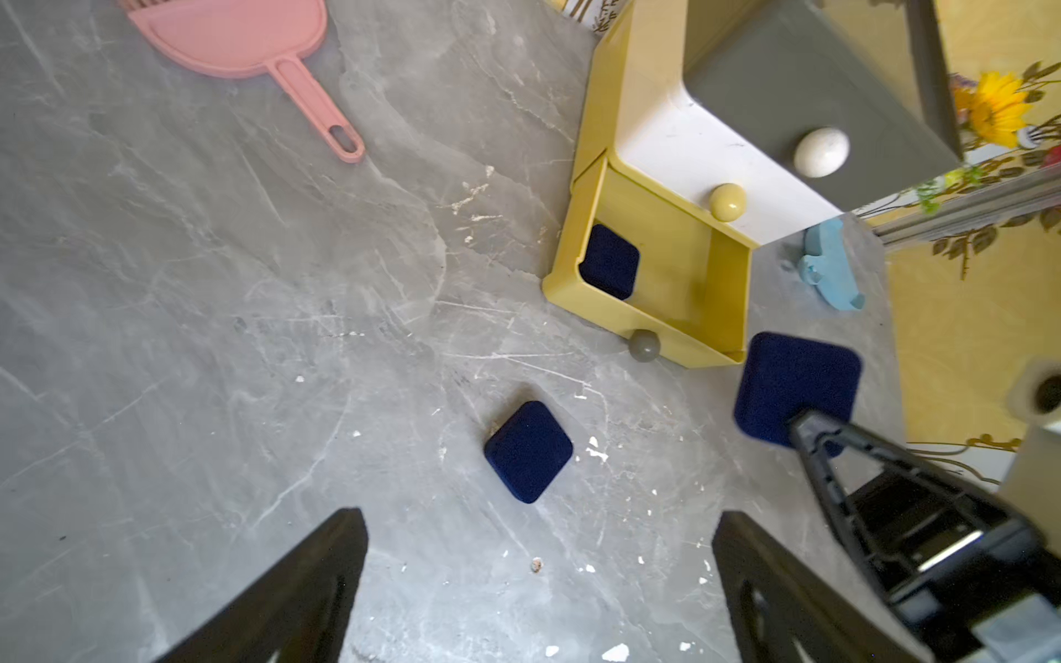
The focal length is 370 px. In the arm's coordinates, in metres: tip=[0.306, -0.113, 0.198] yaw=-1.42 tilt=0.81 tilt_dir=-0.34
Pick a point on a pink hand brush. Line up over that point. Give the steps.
Pink hand brush: at (226, 37)
Where the gripper would land: (412, 454)
Gap right in the picture ≈ -0.146 m
Gap up in the picture ≈ 0.270 m
Picture right, in the arm's axes = (cos(yaw), sin(yaw)) = (cos(-1.42), sin(-1.42)) = (0.150, -0.989)
Picture up, in the arm's axes = (-sin(yaw), cos(yaw)) = (0.989, 0.150)
Move = gap right × picture right + gap up × picture up = -0.146 × (0.150, -0.989) + 0.270 × (0.989, 0.150) = (0.245, 0.185) m
New position = tip + move = (0.306, -0.113) + (0.245, 0.185) = (0.551, 0.072) m
Length of the move = √(0.245² + 0.185²) = 0.307 m
Lined up already (within 0.02 m)? 0.307 ≥ 0.02, so no
